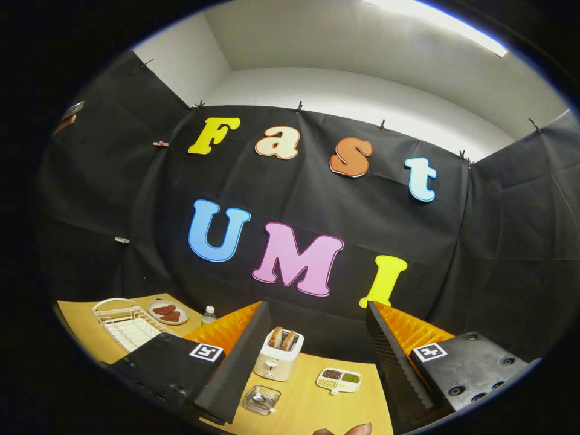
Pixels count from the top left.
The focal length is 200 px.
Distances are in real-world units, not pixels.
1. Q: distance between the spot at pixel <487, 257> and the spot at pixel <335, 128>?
106.5 cm
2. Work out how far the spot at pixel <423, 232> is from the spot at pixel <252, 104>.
134.3 cm
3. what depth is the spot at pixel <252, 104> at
110.6 cm
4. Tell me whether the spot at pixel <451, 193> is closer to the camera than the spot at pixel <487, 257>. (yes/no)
No
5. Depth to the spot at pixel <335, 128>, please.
92.6 cm
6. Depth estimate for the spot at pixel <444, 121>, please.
87.4 cm
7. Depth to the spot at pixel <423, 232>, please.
75.9 cm
